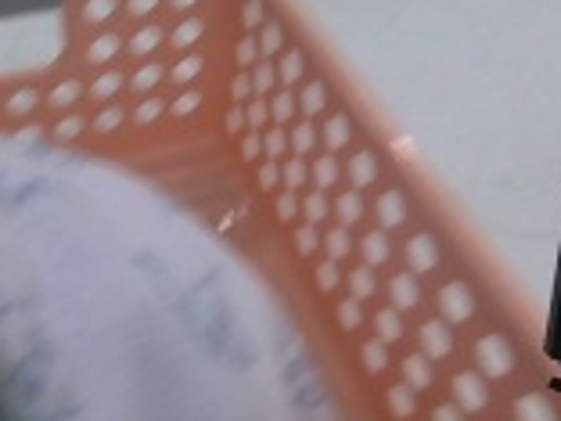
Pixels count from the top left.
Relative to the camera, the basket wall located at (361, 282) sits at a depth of 23.0cm.
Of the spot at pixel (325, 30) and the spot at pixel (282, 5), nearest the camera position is the spot at pixel (282, 5).
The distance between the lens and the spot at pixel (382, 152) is 20.8cm.
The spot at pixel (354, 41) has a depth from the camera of 36.8cm.
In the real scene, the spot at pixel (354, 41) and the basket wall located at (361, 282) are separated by 17.0cm, point to point.
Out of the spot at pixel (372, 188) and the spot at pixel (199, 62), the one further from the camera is the spot at pixel (199, 62).
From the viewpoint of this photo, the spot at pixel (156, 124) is 28.8cm away.
